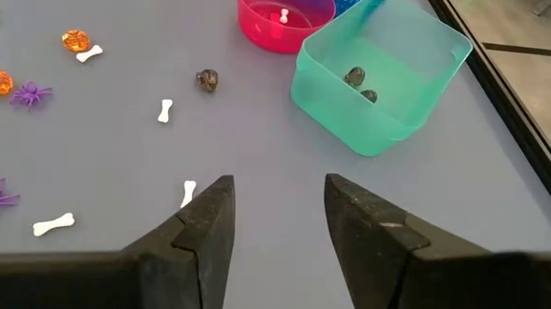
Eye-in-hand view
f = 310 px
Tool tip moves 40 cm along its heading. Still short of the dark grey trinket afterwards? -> No
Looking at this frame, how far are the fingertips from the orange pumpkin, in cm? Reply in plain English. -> Distance from the claw tips to the orange pumpkin is estimated at 29.4 cm.
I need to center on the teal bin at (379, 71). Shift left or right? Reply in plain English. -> With the gripper as reference, the teal bin sits to the right.
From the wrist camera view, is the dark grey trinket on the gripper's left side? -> Yes
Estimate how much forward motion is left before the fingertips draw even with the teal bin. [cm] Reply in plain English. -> Looking down the gripper's axis, the fingertips are behind the teal bin by 29.5 cm.
